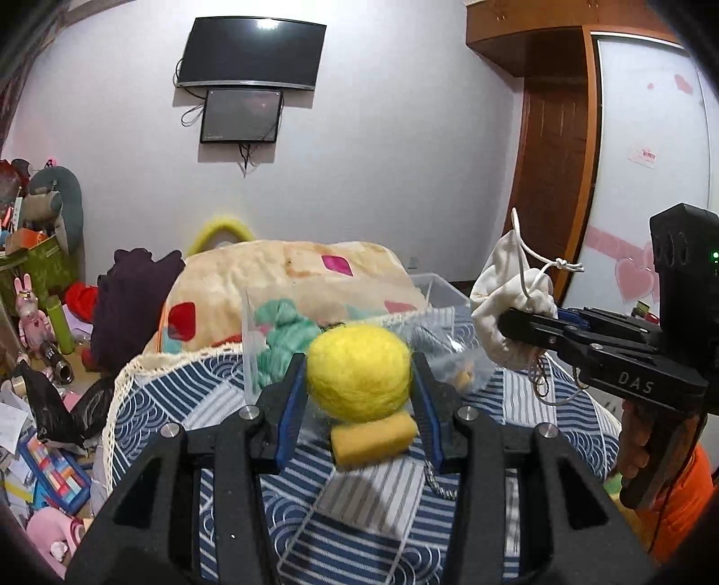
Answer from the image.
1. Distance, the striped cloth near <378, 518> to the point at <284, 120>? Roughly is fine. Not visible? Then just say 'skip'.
156 centimetres
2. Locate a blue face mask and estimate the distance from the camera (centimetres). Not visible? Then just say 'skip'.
skip
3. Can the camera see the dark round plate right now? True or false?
false
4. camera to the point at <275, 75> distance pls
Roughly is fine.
102 centimetres
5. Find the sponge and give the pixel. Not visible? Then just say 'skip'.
<372, 439>
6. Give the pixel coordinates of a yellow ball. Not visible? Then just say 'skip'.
<358, 374>
